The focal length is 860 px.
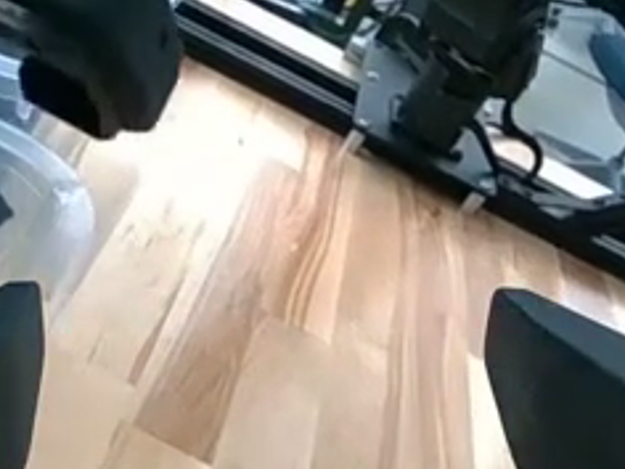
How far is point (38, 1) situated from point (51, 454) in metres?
0.228

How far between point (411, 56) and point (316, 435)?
50.5 cm

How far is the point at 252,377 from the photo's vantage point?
1.423 feet

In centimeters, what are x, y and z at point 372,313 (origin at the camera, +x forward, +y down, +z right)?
(53.0, 4.7, 3.4)

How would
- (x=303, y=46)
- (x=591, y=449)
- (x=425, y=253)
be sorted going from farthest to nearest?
1. (x=303, y=46)
2. (x=425, y=253)
3. (x=591, y=449)

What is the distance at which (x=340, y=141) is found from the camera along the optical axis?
0.701m

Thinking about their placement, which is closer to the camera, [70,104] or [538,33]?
[70,104]

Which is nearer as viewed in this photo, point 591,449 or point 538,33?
point 591,449

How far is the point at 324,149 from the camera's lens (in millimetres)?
673

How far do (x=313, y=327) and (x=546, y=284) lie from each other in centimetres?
25.0

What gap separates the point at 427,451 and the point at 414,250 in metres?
0.188

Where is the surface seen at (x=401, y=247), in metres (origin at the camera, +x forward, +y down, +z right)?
(0.609, 0.009, 0.060)

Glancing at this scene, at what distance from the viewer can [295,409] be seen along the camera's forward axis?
0.432 m

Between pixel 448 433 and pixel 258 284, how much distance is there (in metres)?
0.130

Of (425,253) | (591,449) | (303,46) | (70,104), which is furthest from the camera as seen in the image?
(303,46)

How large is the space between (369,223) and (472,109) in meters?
0.154

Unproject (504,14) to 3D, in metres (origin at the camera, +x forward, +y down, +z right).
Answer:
(0.621, -0.156, 0.135)

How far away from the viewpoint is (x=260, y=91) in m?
0.700

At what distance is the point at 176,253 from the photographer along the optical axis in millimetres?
482

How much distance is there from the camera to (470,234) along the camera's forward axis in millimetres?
681

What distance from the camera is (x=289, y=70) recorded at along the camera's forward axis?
29.09 inches

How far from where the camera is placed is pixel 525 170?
775mm
